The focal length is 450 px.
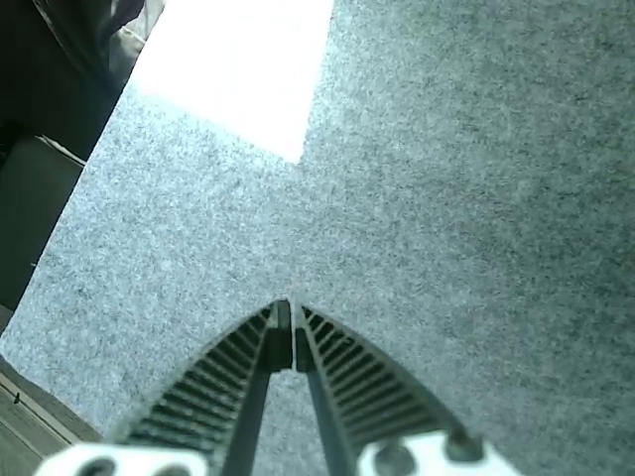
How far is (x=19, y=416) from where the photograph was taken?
696 mm

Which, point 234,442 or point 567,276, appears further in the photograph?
point 567,276

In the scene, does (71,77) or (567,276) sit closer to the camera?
(567,276)

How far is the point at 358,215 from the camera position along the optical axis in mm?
279

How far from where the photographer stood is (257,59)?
0.299 metres

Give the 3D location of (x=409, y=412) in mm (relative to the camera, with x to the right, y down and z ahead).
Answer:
(20, 35, 88)

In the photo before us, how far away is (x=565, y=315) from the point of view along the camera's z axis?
0.255 metres

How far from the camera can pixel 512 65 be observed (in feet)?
0.871

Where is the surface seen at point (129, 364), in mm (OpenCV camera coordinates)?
(-119, 86, 300)

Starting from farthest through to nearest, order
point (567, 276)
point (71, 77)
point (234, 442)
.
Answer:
1. point (71, 77)
2. point (567, 276)
3. point (234, 442)

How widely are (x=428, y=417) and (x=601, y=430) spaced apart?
223 mm

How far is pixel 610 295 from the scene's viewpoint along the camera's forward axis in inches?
9.88

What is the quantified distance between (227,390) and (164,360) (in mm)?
220

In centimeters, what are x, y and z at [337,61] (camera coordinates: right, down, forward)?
(1.8, -10.9, 28.7)

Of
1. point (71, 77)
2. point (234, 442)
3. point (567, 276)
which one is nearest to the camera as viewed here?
point (234, 442)

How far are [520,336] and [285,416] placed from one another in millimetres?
147

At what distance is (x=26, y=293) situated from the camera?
1.046 ft

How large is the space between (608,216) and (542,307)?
0.063m

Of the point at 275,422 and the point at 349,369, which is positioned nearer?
the point at 349,369

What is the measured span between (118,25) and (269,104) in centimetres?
16.2

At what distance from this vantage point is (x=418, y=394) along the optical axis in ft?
0.305

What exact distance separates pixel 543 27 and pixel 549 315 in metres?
0.166

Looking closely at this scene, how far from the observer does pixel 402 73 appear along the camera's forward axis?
0.913 ft
